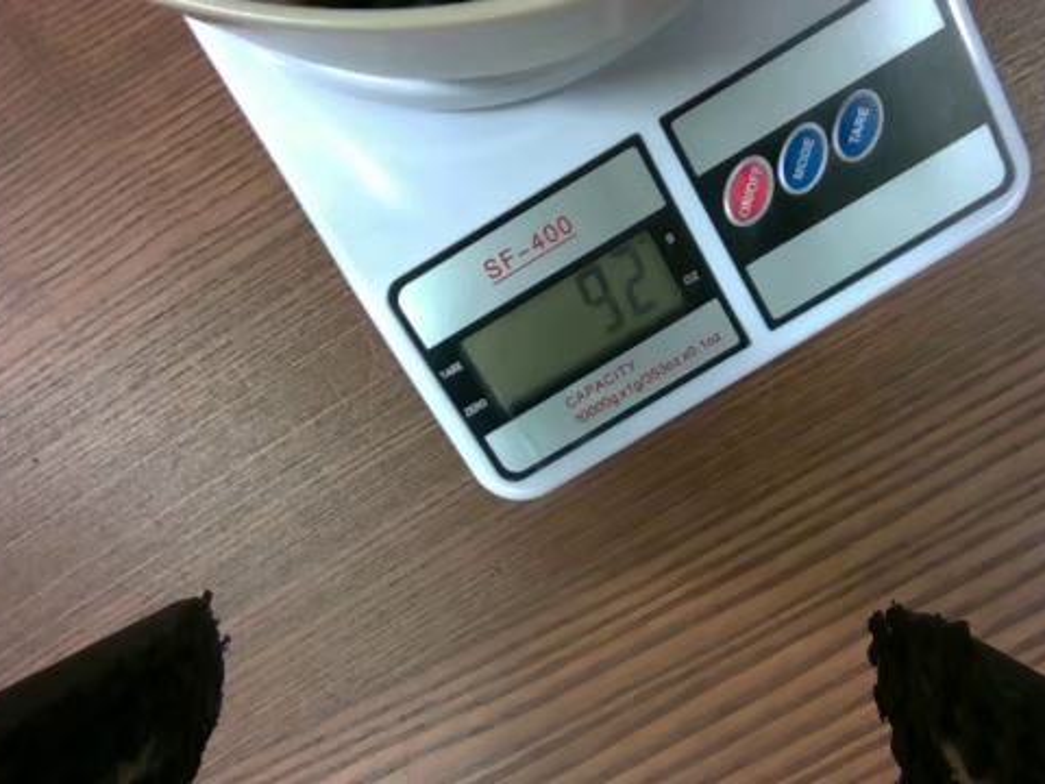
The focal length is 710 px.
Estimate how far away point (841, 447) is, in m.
0.186
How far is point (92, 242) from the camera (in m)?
0.180
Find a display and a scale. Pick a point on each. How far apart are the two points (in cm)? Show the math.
Display: at (619, 297), depth ≈ 16.4 cm
Scale: at (604, 238), depth ≈ 16.1 cm
Offset in the image plane ≈ 1.4 cm
Depth offset = 16.4 - 16.1 = 0.3 cm
Total distance = √(offset in the image plane² + depth offset²) = √(1.4² + 0.3²) = 1.4 cm
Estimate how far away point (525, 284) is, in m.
0.162
